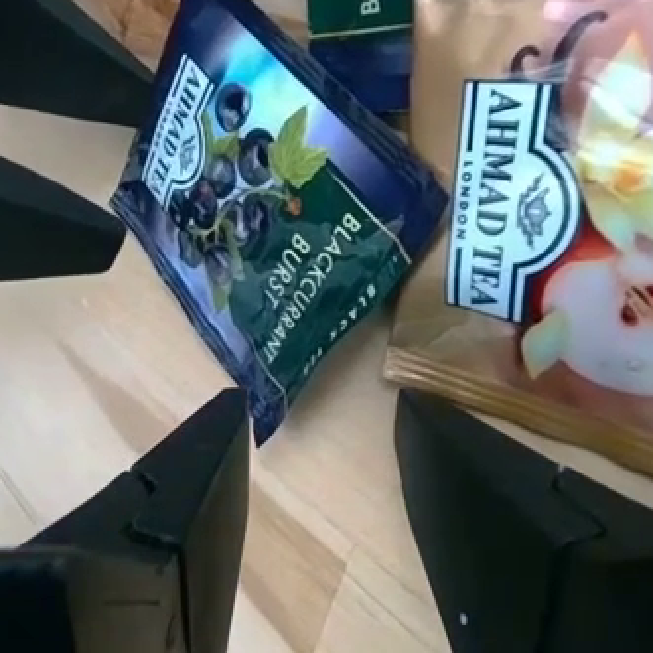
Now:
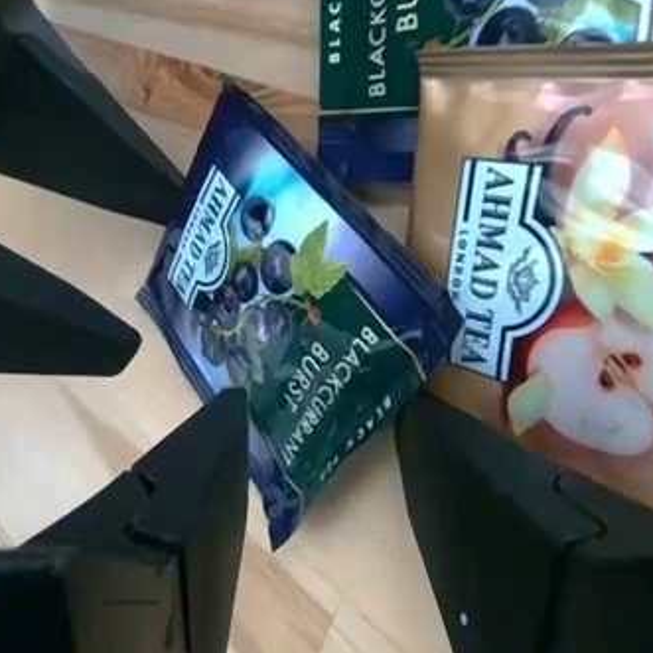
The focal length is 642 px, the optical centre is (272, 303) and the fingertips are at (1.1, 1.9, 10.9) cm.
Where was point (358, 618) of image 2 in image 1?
[369, 563]
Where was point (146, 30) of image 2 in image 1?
out of view
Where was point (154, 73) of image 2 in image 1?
[130, 4]
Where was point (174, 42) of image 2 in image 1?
out of view
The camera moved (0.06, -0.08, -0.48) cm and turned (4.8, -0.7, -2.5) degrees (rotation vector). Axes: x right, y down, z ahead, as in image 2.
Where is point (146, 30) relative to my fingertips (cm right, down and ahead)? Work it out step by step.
In image 1: out of view, so can't triangulate
Depth by eye ≈ 14.5 cm
Right of the camera = (x − centre x) × depth ÷ focal length = (146 − 272) × 14.5 ÷ 642 = -2.8 cm
Down from the camera = (y − centre y) × depth ÷ focal length = (30 − 303) × 14.5 ÷ 642 = -6.2 cm
From the fingertips = (right, down, depth) − fingertips = (-2.8, -6.2, 14.5) − (1.1, 1.9, 10.9) = (-3.9, -8.1, 3.6) cm
Is that point where the fingertips would close? no
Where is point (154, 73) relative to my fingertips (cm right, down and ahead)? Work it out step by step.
In image 1: (130, 4)
Lens distortion: small
Corrected for the turn = (130, 4) rotated by (-4.8, 0.7, 2.5) degrees = (154, 62)
Shift in y = 62 − 73 = -11 px
Pixels from centre = 62 − 303 = -241 px
Depth = (focal length × move down − pixels from centre × move ahead) ÷ shift = (642 × (-0.08) − (-241) × (-0.48)) ÷ (-11) = (-51.36 − 115.68) ÷ (-11) = -167.04 ÷ (-11) = 15.2 cm
Right of the camera = (x − centre x) × depth ÷ focal length = (154 − 272) × 15.2 ÷ 642 = -2.8 cm
Down from the camera = (y − centre y) × depth ÷ focal length = (73 − 303) × 15.2 ÷ 642 = -5.4 cm
From the fingertips = (right, down, depth) − fingertips = (-2.8, -5.4, 15.2) − (1.1, 1.9, 10.9) = (-3.9, -7.3, 4.3) cm
Is that point where the fingertips would close? no
